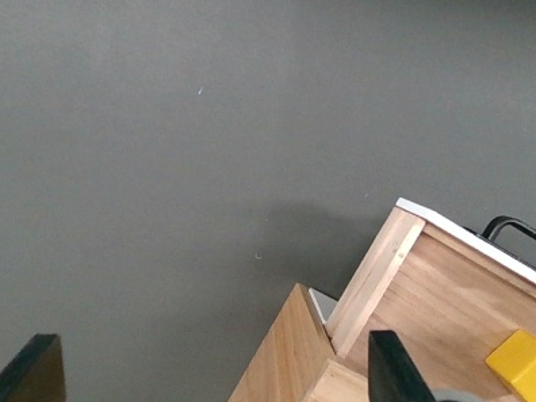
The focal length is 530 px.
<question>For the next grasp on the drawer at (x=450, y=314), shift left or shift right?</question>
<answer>right</answer>
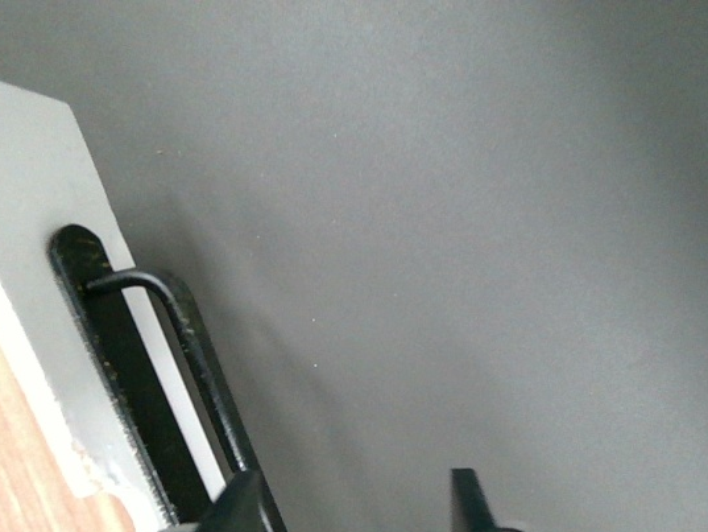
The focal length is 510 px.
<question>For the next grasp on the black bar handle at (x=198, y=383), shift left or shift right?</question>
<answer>left</answer>
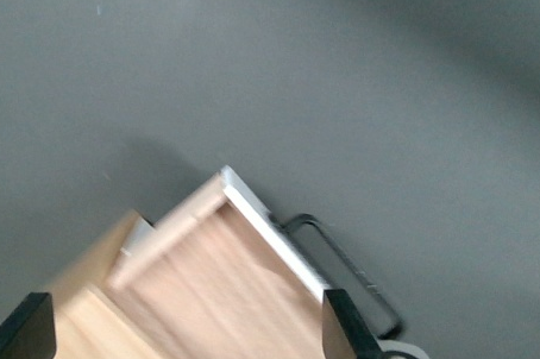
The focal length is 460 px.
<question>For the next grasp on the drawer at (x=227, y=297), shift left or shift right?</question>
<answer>right</answer>
